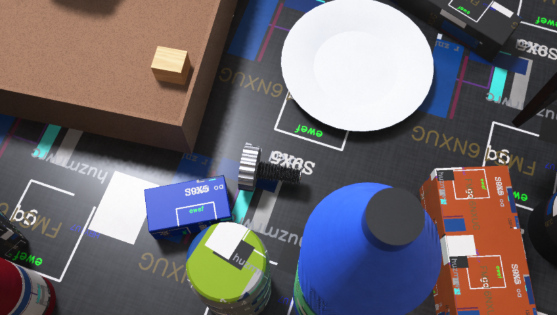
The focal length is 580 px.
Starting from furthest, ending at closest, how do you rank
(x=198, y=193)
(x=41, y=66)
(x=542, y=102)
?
(x=41, y=66) → (x=198, y=193) → (x=542, y=102)

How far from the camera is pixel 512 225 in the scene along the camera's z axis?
0.538 meters

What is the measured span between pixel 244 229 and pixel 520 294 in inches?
10.15

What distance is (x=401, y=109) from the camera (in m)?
0.640

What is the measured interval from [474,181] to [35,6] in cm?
54.5

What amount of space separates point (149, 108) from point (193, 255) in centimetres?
25.2

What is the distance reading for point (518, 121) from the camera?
1.791 ft

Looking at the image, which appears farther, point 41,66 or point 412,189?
point 41,66

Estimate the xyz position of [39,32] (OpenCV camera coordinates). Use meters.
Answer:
(-0.284, -0.149, 0.689)

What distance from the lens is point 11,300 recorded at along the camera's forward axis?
19.22 inches

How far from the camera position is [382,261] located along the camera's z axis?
31.1cm

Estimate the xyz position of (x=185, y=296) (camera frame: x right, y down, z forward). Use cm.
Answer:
(-9.3, 14.0, 58.1)

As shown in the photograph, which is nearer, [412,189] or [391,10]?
[412,189]

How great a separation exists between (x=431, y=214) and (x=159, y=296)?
11.21 inches

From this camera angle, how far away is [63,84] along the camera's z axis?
66.3cm

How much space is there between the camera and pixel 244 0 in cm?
70.9

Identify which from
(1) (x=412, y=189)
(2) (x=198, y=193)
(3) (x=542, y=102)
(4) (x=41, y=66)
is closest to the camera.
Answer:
(3) (x=542, y=102)

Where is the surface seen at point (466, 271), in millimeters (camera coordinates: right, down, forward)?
(170, 103, 523)

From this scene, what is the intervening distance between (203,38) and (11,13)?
0.236 m

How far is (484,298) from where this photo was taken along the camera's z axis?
514mm

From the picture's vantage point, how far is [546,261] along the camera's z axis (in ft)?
1.949

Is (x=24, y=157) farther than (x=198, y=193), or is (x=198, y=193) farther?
(x=24, y=157)

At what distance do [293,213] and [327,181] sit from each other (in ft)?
0.168
